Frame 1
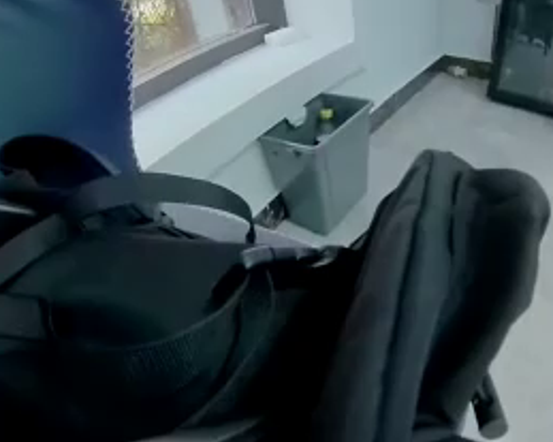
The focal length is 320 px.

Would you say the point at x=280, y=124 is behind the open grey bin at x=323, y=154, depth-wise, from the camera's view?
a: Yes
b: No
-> a
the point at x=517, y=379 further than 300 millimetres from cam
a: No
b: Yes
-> b
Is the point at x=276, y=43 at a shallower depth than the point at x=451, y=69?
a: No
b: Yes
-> b
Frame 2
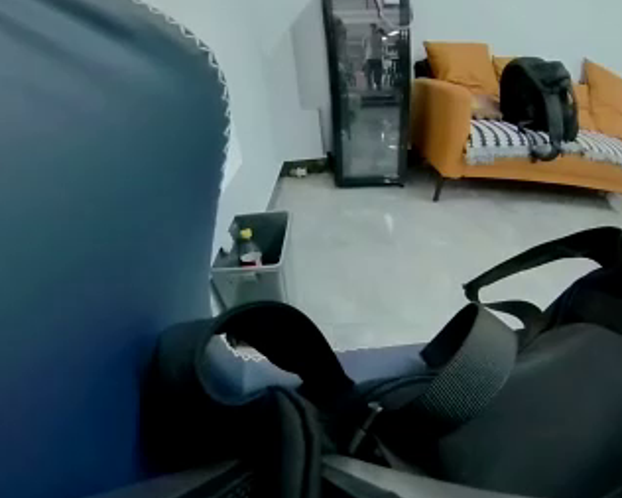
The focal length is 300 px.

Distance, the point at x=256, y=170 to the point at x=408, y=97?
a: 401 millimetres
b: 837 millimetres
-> b
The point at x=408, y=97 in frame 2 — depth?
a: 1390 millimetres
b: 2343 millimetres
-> a
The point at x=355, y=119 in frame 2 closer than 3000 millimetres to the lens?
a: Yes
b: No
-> a
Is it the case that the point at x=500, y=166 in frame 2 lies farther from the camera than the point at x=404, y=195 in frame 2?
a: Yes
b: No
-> b
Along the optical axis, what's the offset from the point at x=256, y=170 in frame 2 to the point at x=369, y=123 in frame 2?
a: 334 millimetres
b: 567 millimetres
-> a
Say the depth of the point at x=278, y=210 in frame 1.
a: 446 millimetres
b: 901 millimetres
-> b
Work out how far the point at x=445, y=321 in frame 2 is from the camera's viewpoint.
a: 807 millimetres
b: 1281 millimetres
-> a
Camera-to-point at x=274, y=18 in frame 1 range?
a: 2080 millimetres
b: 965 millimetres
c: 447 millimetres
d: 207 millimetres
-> b
